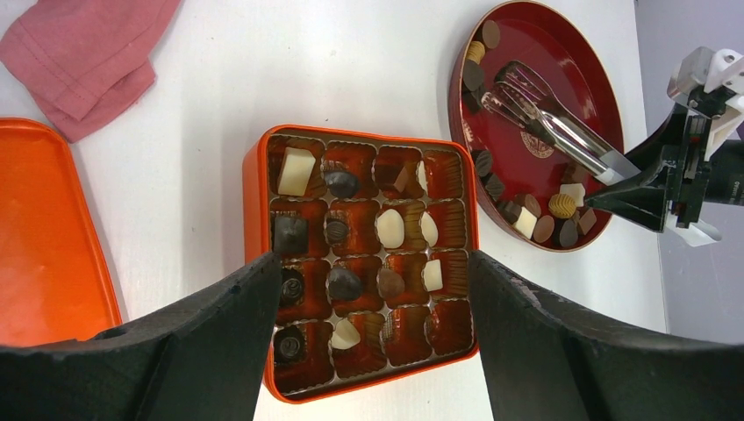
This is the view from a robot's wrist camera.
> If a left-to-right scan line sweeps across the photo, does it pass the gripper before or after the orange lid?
After.
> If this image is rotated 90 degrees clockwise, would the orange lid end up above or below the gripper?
Above.
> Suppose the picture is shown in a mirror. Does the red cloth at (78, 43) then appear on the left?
No.
